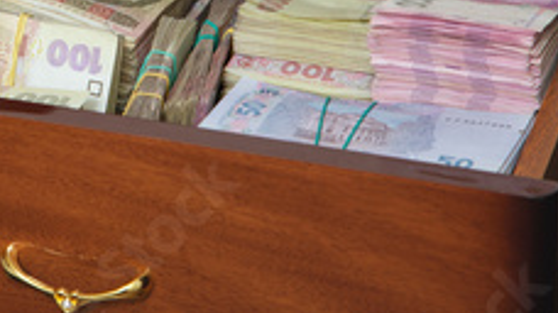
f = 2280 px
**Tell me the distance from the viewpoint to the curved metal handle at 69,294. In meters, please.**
0.987 m

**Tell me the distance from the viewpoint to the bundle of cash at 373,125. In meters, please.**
1.034 m

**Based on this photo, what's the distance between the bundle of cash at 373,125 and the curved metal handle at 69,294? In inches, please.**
6.4 in

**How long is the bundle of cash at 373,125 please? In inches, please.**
5.6 in

